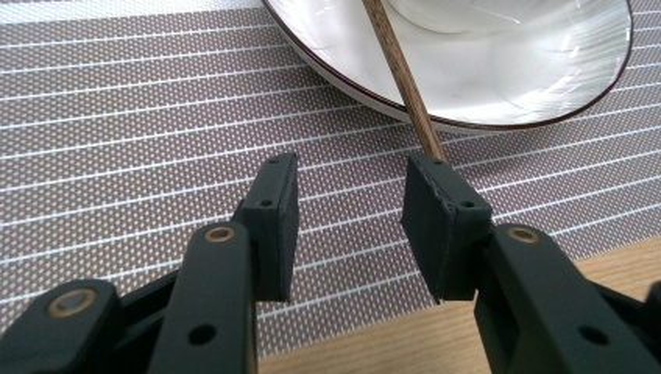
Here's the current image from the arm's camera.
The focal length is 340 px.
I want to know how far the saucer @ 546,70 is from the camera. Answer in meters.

0.164 m

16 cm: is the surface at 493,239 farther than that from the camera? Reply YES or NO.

NO

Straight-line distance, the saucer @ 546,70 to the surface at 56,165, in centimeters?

21.5 cm

